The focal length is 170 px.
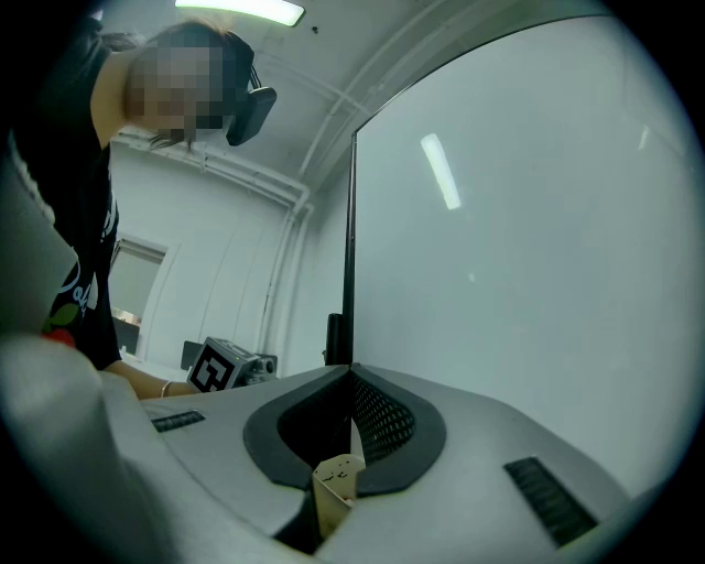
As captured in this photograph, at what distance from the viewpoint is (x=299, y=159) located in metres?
1.696

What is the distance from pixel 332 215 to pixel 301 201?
0.348 metres

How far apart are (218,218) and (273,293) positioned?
2.821ft

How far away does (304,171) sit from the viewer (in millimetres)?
1443

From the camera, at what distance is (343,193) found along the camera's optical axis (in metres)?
1.605

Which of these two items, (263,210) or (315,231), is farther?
(315,231)

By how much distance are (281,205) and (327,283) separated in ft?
3.438

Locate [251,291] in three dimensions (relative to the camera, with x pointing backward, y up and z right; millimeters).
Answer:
(-1224, -98, -813)

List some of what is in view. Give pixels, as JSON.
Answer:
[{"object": "whiteboard", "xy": [519, 241]}]

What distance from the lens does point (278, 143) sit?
1520 mm

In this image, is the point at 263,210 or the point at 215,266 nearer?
the point at 215,266

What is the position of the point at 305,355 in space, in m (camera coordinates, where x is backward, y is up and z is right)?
(-1.242, -0.610, -0.376)

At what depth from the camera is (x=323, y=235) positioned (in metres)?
1.716

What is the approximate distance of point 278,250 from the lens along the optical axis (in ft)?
4.767

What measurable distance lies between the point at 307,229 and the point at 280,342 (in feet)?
3.767

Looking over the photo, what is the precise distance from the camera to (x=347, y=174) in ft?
5.467

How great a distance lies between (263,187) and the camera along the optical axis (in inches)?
54.04

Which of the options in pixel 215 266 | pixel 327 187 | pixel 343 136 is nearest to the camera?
pixel 215 266
